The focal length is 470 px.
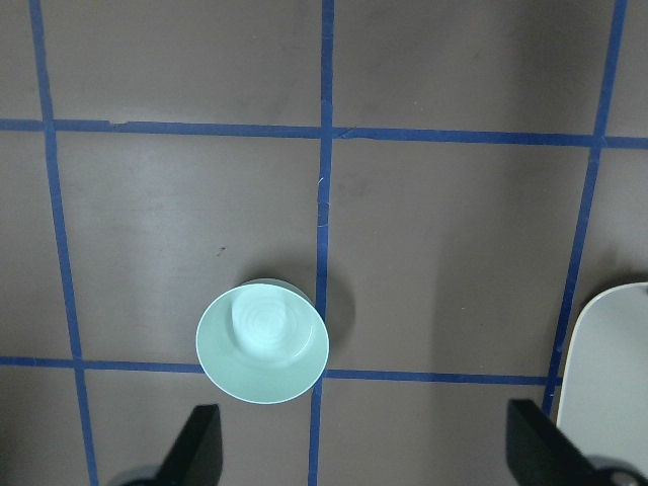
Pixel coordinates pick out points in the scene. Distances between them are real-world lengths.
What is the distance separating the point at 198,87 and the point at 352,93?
134 millimetres

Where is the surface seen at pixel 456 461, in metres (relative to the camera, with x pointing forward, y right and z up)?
(0.518, 0.144, -0.240)

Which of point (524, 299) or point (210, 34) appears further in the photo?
point (524, 299)

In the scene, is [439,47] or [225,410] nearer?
[439,47]

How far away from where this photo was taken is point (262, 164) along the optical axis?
42.7 centimetres

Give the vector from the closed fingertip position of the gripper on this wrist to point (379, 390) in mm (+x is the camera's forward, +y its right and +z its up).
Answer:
(333, 44, -95)

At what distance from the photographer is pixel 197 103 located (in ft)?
1.353

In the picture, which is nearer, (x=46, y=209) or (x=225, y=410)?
(x=46, y=209)

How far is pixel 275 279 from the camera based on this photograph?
0.449 metres

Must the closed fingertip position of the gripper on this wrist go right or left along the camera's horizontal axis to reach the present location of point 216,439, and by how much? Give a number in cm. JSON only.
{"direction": "left", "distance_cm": 4.5}

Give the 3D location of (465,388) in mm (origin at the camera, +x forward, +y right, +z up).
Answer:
(491, 146, -150)

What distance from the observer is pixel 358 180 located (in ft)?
1.411

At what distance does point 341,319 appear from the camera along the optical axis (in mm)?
471

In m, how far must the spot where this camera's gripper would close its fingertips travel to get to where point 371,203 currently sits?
0.293

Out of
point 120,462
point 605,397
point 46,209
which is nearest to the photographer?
point 46,209

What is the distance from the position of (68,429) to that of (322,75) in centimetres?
46.0

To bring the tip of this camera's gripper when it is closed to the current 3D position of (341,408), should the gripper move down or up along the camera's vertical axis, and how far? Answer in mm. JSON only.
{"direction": "down", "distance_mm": 117}

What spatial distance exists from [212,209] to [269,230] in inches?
2.25

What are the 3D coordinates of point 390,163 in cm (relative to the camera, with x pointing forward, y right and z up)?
(42.5, 5.9, 7.3)

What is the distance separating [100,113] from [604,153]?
0.450 metres

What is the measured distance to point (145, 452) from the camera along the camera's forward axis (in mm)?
521

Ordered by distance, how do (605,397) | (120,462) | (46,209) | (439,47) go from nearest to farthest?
(439,47) → (46,209) → (605,397) → (120,462)

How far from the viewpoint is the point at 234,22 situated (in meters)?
0.392

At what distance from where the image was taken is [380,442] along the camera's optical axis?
0.513 m

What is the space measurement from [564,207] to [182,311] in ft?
1.244

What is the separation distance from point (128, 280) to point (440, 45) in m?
0.361

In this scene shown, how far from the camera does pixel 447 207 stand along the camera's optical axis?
17.15 inches
